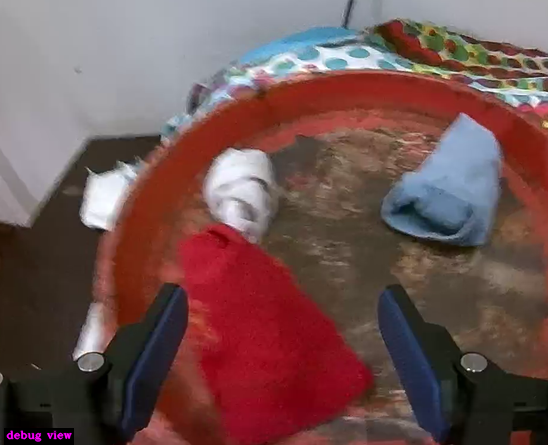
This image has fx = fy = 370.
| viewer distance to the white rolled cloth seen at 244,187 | 21.8 cm. |
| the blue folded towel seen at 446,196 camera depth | 19.9 cm. |
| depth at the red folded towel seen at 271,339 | 15.4 cm. |
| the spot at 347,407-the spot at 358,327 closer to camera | The spot at 347,407. |
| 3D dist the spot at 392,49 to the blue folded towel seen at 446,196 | 25.1 cm. |
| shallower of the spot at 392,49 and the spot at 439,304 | The spot at 439,304. |
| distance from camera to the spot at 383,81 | 29.3 cm. |
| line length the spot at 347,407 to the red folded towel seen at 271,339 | 5.5 cm. |
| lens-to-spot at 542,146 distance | 21.8 cm. |
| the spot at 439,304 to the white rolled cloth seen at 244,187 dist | 13.4 cm. |
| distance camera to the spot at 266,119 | 30.6 cm. |
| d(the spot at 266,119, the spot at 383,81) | 10.9 cm. |
